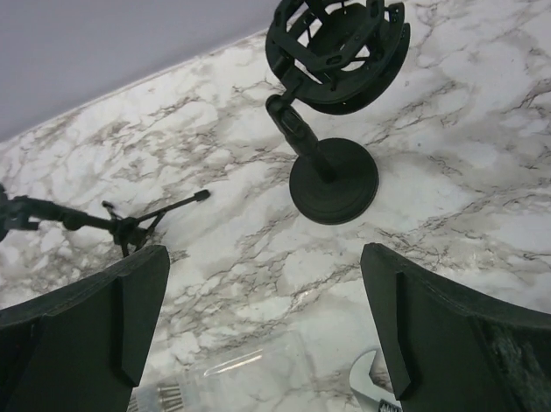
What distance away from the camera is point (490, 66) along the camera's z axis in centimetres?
39.3

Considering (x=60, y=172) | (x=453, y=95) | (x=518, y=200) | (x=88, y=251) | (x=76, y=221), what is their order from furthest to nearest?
(x=60, y=172)
(x=88, y=251)
(x=453, y=95)
(x=76, y=221)
(x=518, y=200)

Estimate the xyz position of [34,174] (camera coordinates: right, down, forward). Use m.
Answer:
(-0.467, -0.061, 0.663)

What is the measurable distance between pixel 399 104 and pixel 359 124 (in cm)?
5.3

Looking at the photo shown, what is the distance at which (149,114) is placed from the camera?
0.585m

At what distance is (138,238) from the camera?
46.5 centimetres

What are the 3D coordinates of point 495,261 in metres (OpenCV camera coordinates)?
(0.223, 0.056, 0.343)

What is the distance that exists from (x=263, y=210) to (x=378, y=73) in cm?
26.3

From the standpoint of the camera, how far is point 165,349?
45.9 centimetres

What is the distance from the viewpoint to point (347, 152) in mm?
416

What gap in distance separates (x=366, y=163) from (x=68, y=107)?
595 millimetres

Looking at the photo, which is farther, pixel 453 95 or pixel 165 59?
pixel 165 59

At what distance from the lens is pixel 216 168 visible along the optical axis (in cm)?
50.3

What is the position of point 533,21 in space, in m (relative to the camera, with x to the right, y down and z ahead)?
(0.295, -0.211, 0.387)

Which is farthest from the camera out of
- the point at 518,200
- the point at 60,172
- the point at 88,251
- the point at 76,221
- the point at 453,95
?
the point at 60,172

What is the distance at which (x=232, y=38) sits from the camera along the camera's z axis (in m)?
0.556

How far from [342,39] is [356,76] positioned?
54 millimetres

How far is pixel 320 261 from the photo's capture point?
1.347 ft

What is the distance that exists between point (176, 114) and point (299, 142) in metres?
0.328

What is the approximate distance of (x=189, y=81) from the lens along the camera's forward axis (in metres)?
0.569

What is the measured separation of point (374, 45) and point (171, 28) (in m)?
0.420

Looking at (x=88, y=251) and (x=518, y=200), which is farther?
(x=88, y=251)

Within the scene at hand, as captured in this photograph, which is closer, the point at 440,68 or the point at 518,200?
the point at 518,200
